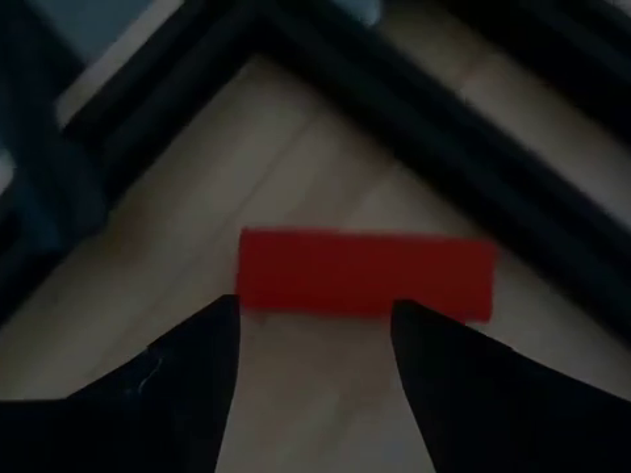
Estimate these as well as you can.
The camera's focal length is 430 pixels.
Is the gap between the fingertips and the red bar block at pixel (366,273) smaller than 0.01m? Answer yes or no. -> no
